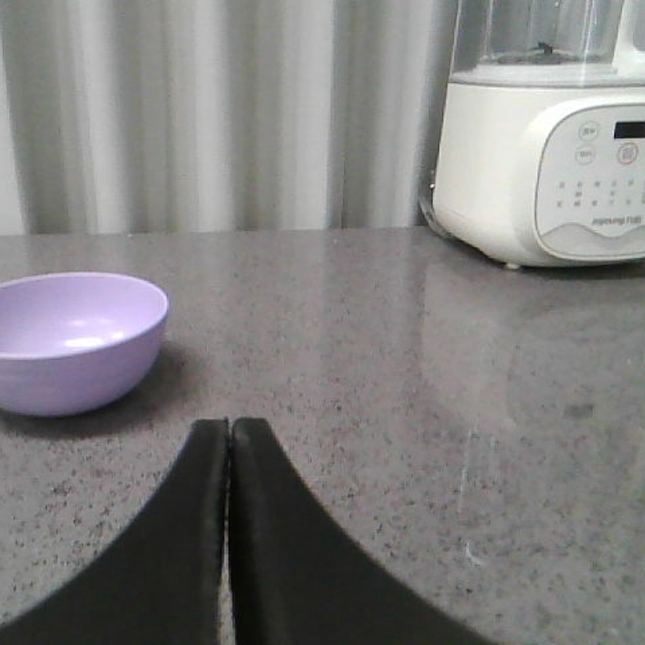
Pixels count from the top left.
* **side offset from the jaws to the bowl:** left: 8cm
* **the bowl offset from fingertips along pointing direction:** 21cm
